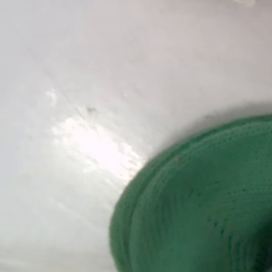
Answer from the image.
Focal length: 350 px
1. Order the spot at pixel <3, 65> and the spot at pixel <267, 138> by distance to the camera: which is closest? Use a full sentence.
Comparing the spot at pixel <3, 65> and the spot at pixel <267, 138>, the smaller distance from the camera belongs to the spot at pixel <267, 138>.
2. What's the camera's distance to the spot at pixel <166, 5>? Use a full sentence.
By my estimate, the spot at pixel <166, 5> is 9.6 cm from the camera.
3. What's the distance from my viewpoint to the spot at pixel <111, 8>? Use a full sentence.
The distance between the lens and the spot at pixel <111, 8> is 10.0 cm.
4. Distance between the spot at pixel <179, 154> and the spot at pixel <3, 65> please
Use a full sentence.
A string stretched from the spot at pixel <179, 154> to the spot at pixel <3, 65> would measure 5.1 cm.
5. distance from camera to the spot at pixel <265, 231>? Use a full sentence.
The depth at the spot at pixel <265, 231> is 9.2 cm.
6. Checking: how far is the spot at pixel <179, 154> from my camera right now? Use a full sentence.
The depth of the spot at pixel <179, 154> is 10.0 cm.
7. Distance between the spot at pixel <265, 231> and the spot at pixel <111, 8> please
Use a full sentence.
The spot at pixel <265, 231> and the spot at pixel <111, 8> are 7.0 cm apart.
